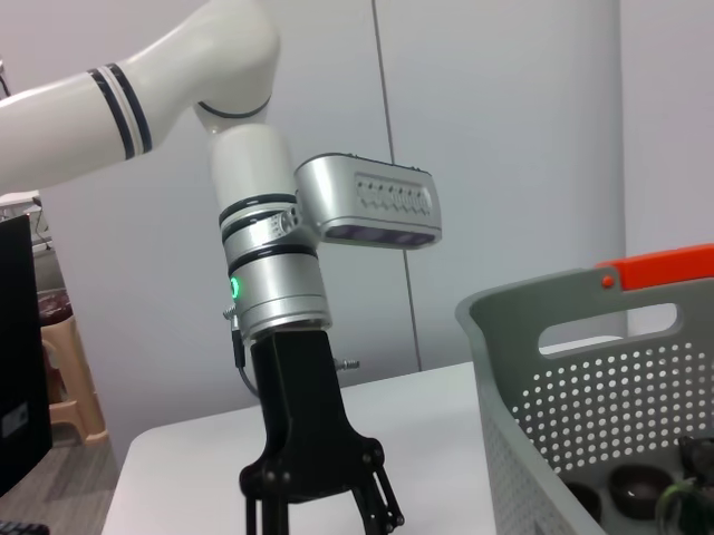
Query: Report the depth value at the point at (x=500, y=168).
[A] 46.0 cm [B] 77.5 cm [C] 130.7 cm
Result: [B]
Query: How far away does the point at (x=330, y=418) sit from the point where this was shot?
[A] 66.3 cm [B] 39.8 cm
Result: [B]
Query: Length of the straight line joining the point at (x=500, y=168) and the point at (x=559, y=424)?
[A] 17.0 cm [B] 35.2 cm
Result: [B]
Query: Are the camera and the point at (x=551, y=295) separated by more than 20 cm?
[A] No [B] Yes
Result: [B]
